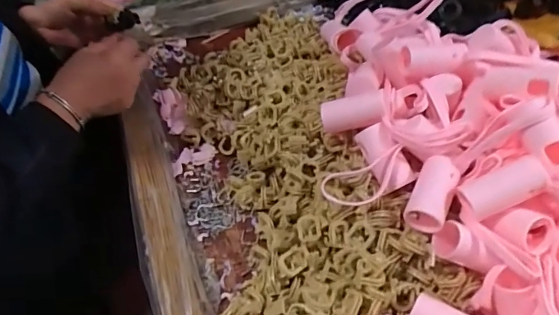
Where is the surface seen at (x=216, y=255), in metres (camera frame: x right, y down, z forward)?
(-0.064, 0.100, 0.455)

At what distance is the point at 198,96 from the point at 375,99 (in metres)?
0.24

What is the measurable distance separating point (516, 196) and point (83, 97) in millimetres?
441

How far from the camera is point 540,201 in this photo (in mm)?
364

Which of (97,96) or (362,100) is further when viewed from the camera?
(97,96)

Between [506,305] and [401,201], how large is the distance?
112 millimetres

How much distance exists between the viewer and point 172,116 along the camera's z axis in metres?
0.57

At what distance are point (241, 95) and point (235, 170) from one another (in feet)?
0.32

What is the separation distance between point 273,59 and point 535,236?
0.37 m

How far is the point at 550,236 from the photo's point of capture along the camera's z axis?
35.8 centimetres

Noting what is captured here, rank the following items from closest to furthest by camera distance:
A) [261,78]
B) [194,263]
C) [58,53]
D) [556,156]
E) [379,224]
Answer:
[556,156]
[379,224]
[194,263]
[261,78]
[58,53]

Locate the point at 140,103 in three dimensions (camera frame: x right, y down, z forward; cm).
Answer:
(-18.0, -6.9, 56.6)

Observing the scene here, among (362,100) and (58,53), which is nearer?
(362,100)

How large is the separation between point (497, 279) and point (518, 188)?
2.85 inches

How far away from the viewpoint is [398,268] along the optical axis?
0.40m

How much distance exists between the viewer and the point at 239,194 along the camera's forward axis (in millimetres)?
490

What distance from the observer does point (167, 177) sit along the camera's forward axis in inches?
19.18

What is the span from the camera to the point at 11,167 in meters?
0.44

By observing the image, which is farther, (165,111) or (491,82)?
(165,111)

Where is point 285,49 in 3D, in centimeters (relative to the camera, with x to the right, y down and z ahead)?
(0.8, -14.4, 59.3)

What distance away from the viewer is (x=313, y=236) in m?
0.42

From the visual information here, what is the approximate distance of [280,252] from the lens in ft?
1.40

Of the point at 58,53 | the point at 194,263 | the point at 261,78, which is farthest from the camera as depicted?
the point at 58,53
